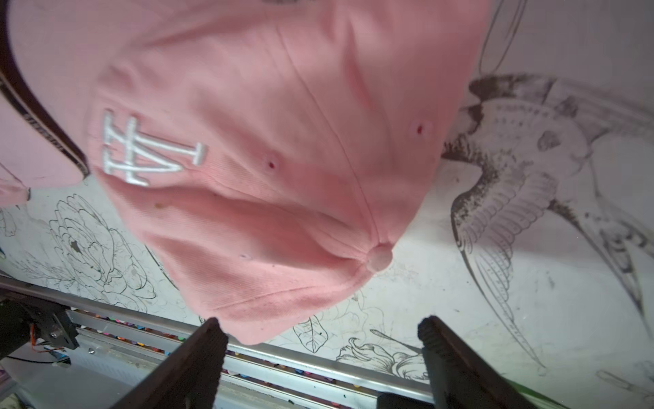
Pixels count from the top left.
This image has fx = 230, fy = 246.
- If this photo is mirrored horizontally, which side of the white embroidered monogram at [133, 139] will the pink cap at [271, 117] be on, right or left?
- Left
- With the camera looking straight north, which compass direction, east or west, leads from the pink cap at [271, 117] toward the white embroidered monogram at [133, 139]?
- West
